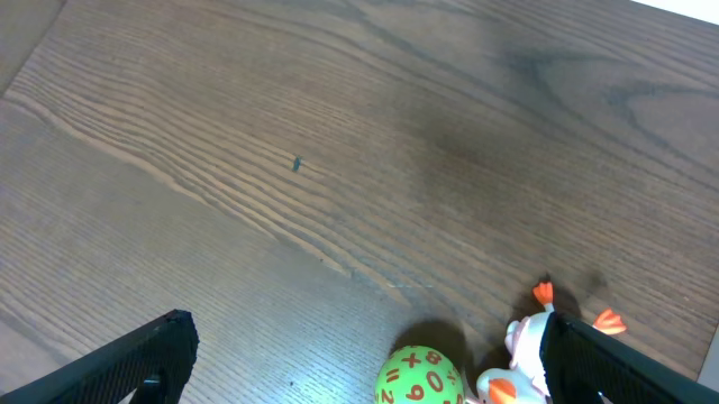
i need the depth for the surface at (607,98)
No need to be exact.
~33 centimetres.
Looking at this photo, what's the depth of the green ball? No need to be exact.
~25 centimetres.
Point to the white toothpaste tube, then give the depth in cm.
Not in frame.
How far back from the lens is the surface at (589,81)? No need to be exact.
~34 centimetres.
